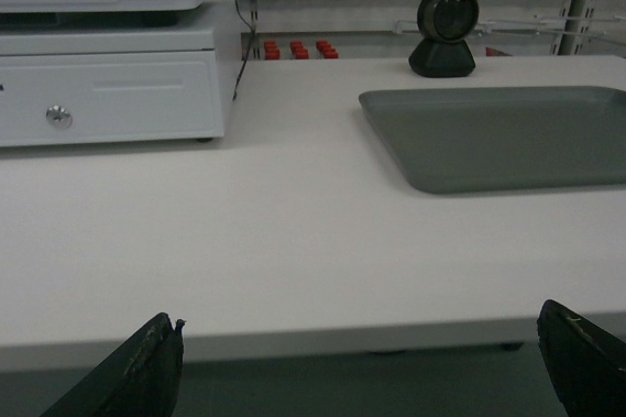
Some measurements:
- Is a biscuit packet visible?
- Nope
- Give the pixel coordinates of the register. (Use "N/A" if it's out of view.)
- x=86, y=83
